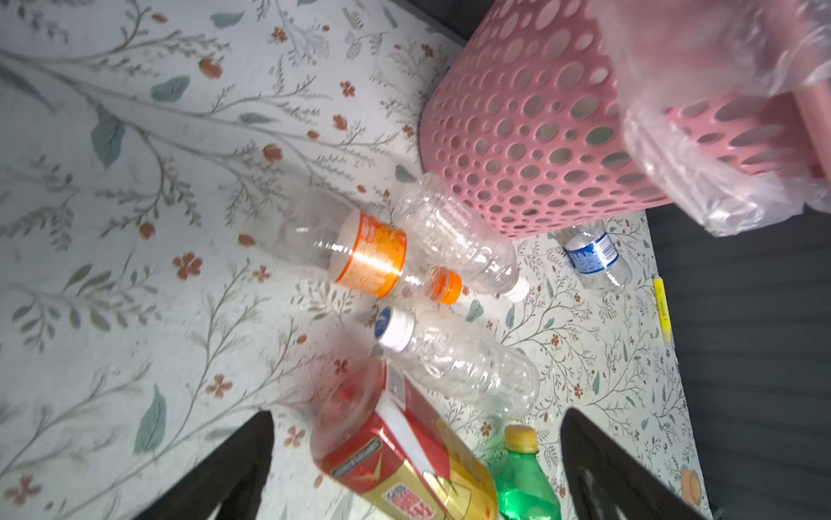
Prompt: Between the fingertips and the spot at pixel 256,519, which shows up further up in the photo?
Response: the fingertips

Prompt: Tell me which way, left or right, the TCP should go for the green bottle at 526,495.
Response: right

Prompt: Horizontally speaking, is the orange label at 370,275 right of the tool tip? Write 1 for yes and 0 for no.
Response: 0

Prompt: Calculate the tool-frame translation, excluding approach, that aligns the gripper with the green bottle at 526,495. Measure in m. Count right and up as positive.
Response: [0.101, -0.205]

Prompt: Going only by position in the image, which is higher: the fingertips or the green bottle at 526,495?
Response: the fingertips

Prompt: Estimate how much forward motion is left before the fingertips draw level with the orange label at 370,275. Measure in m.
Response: 0.124

